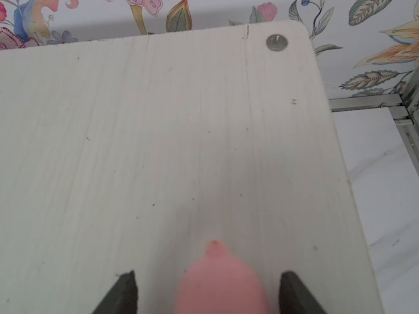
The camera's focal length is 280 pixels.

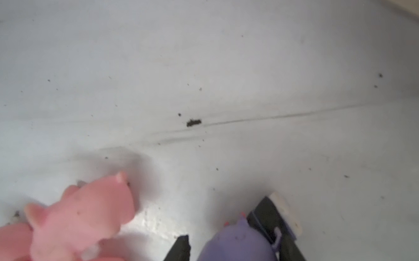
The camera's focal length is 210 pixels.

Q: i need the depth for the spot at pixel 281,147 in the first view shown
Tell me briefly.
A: 13.0 centimeters from the camera.
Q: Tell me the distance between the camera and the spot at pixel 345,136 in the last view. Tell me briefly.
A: It's 10.5 centimeters away.
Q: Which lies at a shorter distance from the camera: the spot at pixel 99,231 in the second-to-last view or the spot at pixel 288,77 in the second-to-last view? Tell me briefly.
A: That's the spot at pixel 99,231 in the second-to-last view.
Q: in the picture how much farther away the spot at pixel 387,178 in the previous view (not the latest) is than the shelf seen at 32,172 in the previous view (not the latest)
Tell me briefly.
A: I'd say 33.1 centimeters.
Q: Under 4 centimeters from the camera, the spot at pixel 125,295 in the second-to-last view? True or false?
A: false
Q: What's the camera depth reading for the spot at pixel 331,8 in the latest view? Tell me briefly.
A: About 10.6 centimeters from the camera.
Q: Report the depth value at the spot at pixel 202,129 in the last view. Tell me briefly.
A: Depth: 11.7 centimeters.
